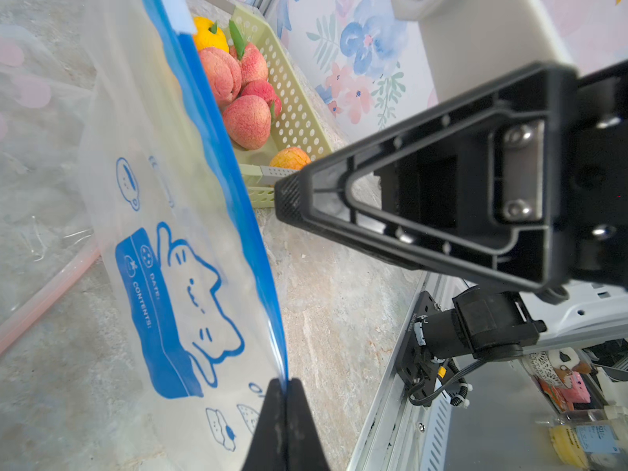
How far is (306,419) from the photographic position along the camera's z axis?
0.07 meters

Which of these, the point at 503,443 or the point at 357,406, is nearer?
the point at 357,406

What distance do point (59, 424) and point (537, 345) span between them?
472 millimetres

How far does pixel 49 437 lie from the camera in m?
0.14

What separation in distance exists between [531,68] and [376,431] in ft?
1.13

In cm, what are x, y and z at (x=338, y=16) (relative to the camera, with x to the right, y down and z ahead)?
(5.3, -47.4, 62.7)

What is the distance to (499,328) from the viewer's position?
361mm

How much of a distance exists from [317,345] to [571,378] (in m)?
0.71

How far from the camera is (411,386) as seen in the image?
0.38 m

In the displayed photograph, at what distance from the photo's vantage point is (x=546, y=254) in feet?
0.28

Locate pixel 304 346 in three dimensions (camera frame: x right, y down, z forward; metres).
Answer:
(-0.012, 0.116, 0.295)

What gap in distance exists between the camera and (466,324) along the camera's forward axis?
0.39m

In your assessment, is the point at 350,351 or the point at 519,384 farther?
the point at 519,384

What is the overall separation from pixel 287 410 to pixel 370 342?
32.1cm

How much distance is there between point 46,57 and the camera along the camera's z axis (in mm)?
238

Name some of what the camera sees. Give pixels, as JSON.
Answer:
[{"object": "zip-top bag", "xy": [167, 244]}]

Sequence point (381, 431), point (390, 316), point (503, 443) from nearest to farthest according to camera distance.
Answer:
point (381, 431) < point (390, 316) < point (503, 443)

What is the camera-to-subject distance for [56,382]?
0.15 m
